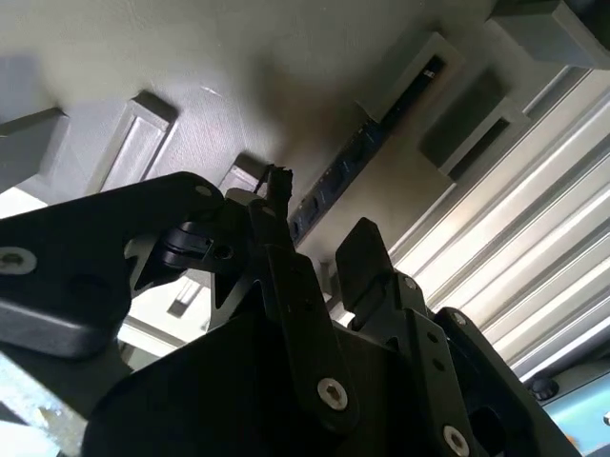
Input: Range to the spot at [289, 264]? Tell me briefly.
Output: About 9.0 cm.
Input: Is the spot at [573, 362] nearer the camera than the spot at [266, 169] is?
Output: Nope
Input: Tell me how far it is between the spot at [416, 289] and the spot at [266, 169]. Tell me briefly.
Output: They're about 8.5 cm apart.
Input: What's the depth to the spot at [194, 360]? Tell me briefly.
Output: Somewhere near 6.6 cm.
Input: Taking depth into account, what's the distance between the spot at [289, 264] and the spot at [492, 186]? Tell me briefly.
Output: My estimate is 13.8 cm.
